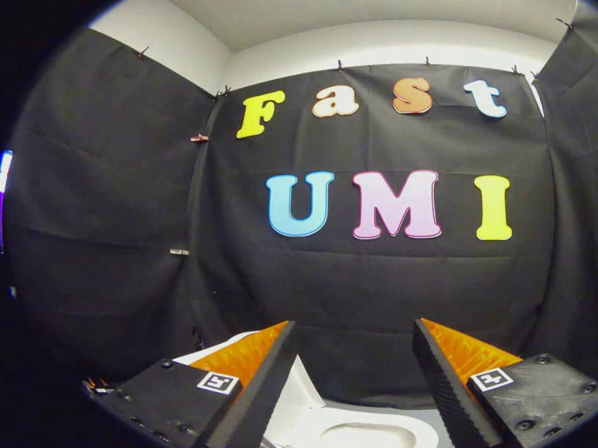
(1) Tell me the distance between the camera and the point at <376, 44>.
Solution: 1.216 metres
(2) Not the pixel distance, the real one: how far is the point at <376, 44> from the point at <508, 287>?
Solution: 1.866 metres
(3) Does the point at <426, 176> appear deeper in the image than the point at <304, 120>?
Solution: No
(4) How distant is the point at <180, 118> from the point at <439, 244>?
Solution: 1.589 metres
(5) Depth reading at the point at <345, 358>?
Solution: 0.884 metres
